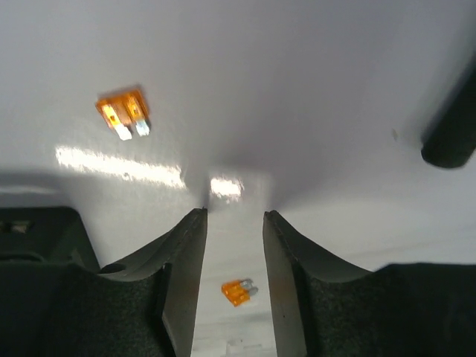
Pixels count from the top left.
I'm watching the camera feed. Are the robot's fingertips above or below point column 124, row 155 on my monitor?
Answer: Below.
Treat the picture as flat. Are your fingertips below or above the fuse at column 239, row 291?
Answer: Above.
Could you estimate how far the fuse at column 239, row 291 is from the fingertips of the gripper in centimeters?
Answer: ~6.8 centimeters.
